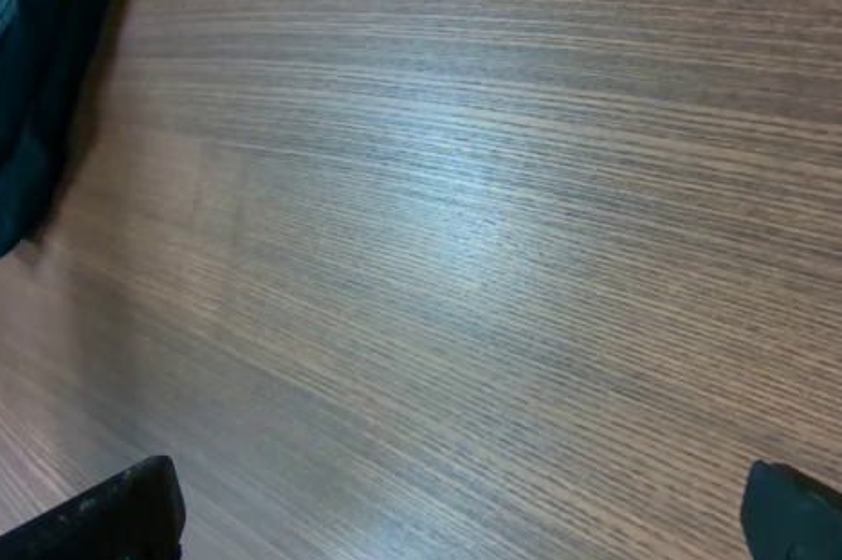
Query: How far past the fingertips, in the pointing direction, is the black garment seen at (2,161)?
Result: I'd say 29.1 cm.
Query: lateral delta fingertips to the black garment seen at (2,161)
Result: 30.3 cm left, roughly.
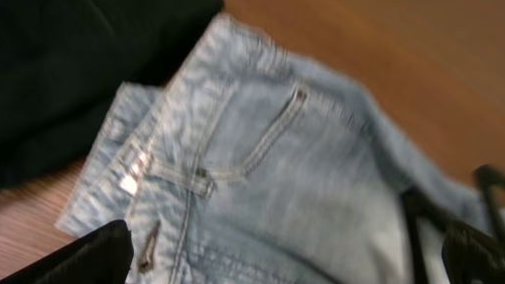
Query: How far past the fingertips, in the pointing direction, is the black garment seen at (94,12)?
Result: I'd say 19.9 cm.
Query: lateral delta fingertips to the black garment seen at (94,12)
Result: 15.7 cm left, roughly.
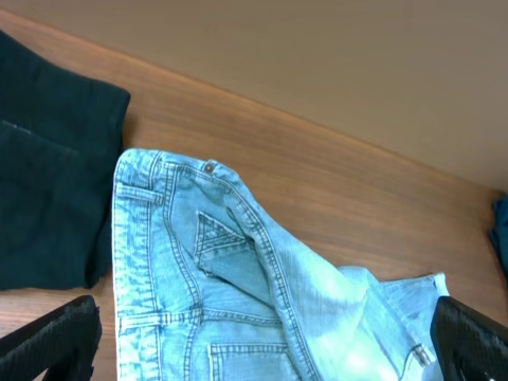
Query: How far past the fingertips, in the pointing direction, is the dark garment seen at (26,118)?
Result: I'd say 28.7 cm.
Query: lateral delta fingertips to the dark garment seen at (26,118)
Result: 25.6 cm left, roughly.
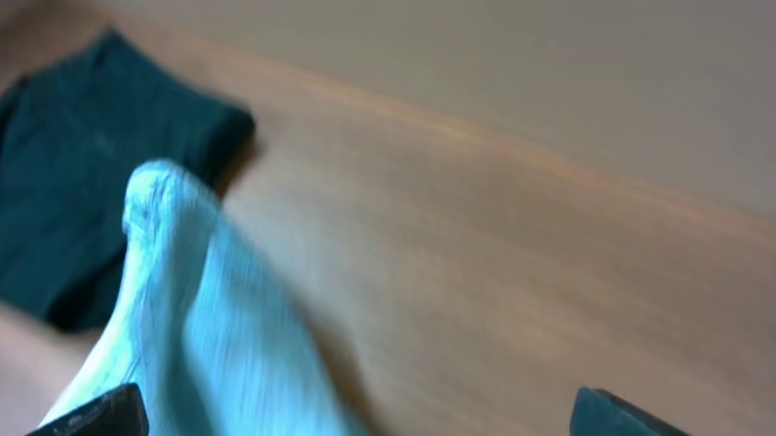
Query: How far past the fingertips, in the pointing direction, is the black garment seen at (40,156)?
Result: I'd say 31.5 cm.
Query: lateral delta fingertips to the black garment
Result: 29.6 cm left, roughly.
